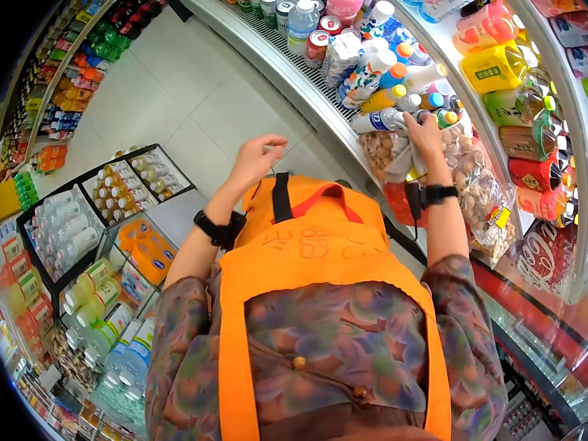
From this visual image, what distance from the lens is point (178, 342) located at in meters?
0.18

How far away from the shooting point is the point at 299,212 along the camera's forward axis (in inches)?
15.11

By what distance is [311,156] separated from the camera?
3.771ft

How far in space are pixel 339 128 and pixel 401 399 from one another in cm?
65.6

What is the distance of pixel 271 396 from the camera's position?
0.12m

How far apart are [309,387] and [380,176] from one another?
60.1 centimetres

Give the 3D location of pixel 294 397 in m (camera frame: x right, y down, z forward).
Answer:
(-0.004, 0.120, 0.119)

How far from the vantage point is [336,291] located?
195mm

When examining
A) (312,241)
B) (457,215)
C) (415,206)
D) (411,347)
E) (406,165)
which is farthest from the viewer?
(406,165)

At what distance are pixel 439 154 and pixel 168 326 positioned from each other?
49.6cm

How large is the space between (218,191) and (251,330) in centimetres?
24.2

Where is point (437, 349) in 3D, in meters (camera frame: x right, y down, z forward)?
(0.122, 0.114, 0.143)

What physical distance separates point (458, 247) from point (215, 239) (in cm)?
39.3

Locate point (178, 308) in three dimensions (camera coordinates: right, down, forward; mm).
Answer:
(-154, 112, 254)

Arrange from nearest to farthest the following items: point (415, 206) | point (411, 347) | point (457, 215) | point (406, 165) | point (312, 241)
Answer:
1. point (411, 347)
2. point (312, 241)
3. point (457, 215)
4. point (415, 206)
5. point (406, 165)

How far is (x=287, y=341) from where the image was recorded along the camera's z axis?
0.487ft

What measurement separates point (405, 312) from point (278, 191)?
31.9cm

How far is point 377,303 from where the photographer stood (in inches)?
7.31

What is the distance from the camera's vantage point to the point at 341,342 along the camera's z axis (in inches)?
5.48

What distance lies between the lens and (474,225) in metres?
0.44

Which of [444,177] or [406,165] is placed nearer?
[444,177]

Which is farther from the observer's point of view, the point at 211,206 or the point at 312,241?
the point at 211,206
